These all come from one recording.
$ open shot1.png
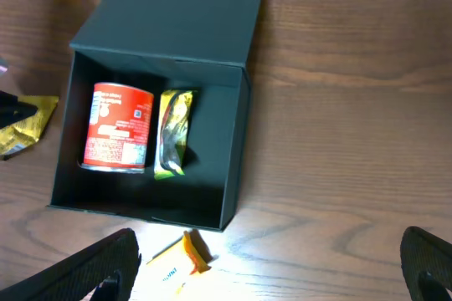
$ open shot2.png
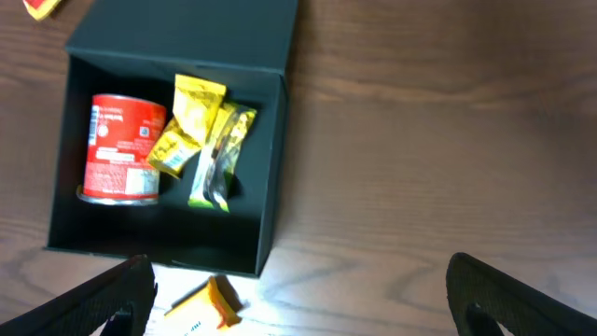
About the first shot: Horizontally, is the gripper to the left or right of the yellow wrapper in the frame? right
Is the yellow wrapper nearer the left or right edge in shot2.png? left
